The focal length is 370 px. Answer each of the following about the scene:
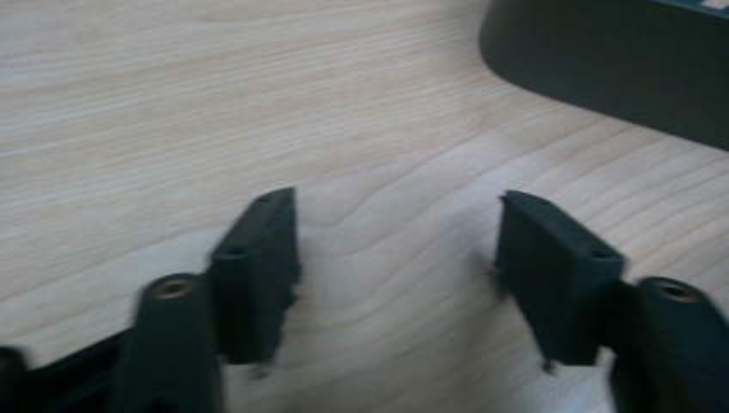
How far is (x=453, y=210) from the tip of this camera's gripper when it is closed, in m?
0.02

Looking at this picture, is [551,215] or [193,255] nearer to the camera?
[551,215]

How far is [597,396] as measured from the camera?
0.09 meters

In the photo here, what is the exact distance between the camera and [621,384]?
62 mm

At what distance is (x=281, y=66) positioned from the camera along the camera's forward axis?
0.14m

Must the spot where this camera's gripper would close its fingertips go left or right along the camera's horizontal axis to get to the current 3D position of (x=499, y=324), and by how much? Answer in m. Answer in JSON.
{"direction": "right", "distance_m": 0.026}

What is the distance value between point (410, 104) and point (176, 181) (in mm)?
83

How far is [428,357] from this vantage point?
0.308ft

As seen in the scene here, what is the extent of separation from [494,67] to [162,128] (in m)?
0.12

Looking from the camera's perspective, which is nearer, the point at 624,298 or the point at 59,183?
the point at 624,298

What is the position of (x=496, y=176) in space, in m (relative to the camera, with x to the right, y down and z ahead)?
(0.042, -0.010, 0.120)

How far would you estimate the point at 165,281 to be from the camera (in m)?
0.07

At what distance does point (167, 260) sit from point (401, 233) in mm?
67

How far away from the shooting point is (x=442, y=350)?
9.5cm

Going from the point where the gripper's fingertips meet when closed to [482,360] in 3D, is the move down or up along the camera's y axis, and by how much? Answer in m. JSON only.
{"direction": "down", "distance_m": 0.031}

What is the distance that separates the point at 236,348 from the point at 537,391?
0.235 ft

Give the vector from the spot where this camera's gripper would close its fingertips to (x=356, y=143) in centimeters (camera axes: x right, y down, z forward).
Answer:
(-1.2, -2.9, 1.2)

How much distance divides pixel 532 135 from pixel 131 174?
133 mm

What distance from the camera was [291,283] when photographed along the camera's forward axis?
0.09 metres

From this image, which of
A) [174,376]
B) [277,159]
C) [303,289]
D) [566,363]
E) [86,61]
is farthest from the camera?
[86,61]

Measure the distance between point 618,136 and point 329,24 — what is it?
117 millimetres

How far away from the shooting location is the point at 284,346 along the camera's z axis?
95mm

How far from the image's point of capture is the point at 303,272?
0.342ft

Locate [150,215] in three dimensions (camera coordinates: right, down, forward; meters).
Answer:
(-0.065, 0.003, 0.112)

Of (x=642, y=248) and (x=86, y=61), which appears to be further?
(x=86, y=61)

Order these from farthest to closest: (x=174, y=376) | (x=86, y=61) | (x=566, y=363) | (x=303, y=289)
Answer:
(x=86, y=61) → (x=303, y=289) → (x=566, y=363) → (x=174, y=376)

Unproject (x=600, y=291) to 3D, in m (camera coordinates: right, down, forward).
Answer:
(0.041, 0.015, 0.064)
